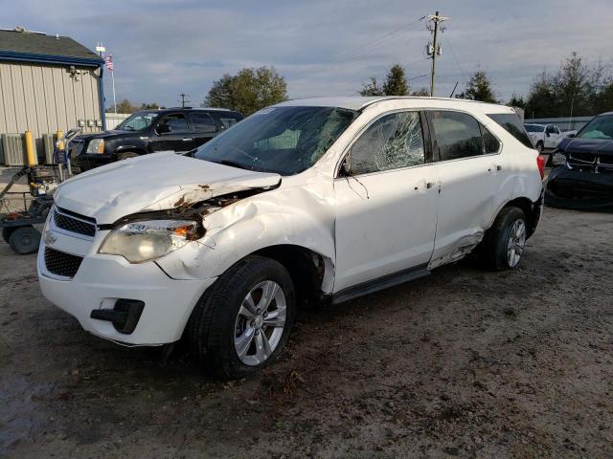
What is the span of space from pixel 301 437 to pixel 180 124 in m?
9.56

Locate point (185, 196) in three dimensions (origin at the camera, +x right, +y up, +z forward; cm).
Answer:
(-70, 19, 293)

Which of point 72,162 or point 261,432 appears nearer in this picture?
point 261,432

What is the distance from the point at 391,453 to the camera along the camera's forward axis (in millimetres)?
2523

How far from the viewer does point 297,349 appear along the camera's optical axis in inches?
143

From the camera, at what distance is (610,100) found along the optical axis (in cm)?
4356

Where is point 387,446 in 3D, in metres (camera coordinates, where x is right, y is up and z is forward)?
(0.41, -1.10, 2.58)

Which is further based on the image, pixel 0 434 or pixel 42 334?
pixel 42 334

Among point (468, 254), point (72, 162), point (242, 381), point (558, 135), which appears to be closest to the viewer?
point (242, 381)

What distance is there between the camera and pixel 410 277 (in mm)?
4188

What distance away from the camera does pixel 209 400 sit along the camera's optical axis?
2959mm

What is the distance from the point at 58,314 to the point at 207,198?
2034mm

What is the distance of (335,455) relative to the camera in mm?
2502

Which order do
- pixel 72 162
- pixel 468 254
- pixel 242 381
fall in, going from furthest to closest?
pixel 72 162 > pixel 468 254 > pixel 242 381

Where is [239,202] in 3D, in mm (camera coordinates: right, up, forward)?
(-395, 162, 3018)

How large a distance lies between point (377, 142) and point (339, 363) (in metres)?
1.68

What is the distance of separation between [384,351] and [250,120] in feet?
7.62

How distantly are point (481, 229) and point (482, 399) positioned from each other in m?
2.23

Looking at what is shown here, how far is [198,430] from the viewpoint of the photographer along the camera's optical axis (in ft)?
8.79

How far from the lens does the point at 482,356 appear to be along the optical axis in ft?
11.7

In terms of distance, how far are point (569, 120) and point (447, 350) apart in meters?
42.8

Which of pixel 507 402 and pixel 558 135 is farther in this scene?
pixel 558 135

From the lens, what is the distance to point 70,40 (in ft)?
62.8
